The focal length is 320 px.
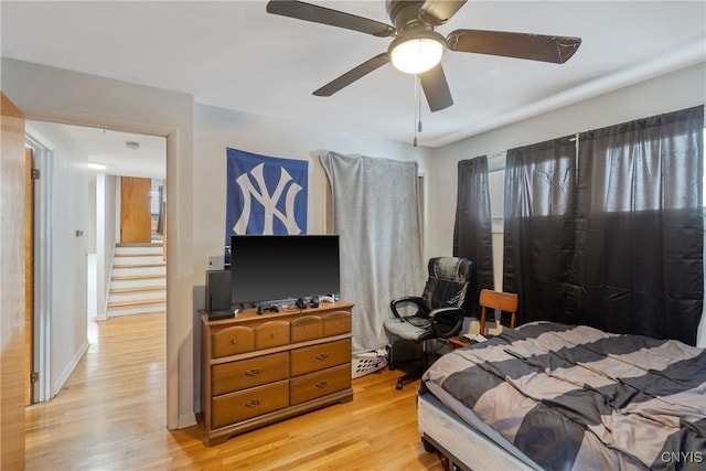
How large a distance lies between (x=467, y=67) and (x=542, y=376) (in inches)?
74.8

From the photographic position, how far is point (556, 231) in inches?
106

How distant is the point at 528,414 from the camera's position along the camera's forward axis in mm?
1429

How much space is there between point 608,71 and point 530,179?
0.97 metres

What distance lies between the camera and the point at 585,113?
260 centimetres

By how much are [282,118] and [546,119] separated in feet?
7.78

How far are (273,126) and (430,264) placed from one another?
2.21 m

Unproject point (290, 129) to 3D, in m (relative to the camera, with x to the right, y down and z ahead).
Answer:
(-0.59, -1.00, 3.06)

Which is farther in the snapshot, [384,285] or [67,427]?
[384,285]

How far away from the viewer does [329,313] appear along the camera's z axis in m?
2.70

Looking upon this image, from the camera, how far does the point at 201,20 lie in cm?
162

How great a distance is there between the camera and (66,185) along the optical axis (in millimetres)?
3172

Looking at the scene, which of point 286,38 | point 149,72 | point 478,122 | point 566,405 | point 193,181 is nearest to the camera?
point 566,405

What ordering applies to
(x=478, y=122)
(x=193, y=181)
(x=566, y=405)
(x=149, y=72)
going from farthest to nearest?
(x=478, y=122) > (x=193, y=181) > (x=149, y=72) > (x=566, y=405)

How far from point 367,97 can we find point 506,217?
5.65ft

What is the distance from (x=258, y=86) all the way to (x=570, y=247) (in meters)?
2.74

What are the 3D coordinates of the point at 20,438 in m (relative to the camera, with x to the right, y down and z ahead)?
(-1.88, 1.14, 1.82)

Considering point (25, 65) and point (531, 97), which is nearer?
point (25, 65)

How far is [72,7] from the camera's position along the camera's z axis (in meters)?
1.51

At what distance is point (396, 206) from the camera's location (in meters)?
3.61

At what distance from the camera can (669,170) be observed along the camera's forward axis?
6.99 ft

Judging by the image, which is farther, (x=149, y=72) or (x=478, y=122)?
(x=478, y=122)

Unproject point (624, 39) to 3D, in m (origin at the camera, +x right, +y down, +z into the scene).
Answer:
(1.51, -1.09, 1.80)
